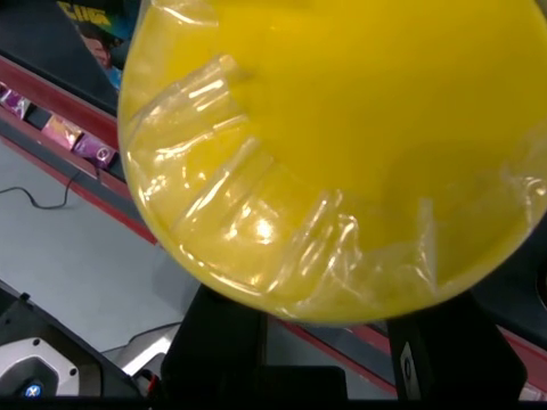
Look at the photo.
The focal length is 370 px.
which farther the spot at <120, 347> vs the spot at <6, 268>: spot at <6, 268>
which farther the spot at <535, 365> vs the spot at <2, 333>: spot at <2, 333>
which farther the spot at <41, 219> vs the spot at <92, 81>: spot at <41, 219>
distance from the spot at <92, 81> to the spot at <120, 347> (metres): 0.842
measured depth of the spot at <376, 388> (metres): 1.023
